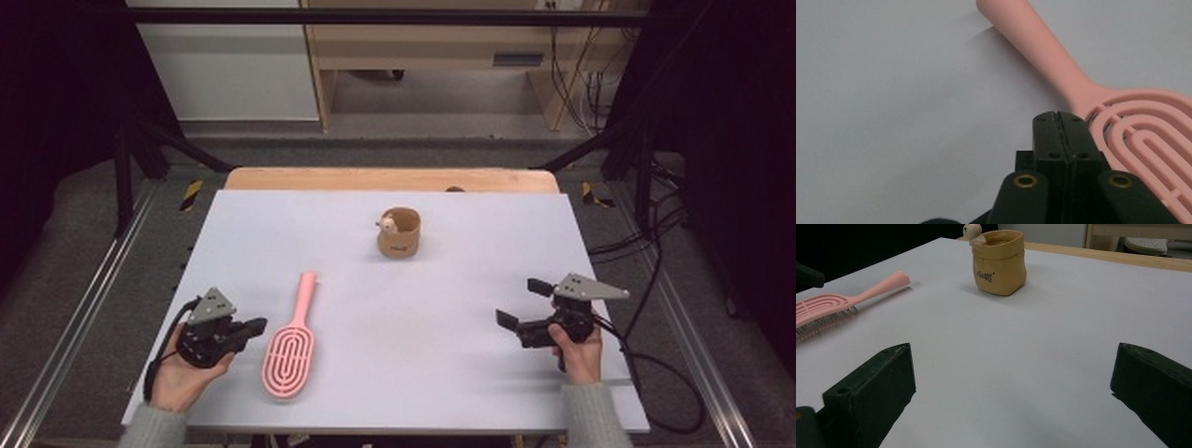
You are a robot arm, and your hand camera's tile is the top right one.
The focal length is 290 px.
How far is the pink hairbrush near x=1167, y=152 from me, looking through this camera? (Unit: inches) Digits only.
4.8
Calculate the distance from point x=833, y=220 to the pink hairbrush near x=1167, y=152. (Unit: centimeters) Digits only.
16.5
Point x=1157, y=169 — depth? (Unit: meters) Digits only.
0.105
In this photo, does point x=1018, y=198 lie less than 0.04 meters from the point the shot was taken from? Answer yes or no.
no
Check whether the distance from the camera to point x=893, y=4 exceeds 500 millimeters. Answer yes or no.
no
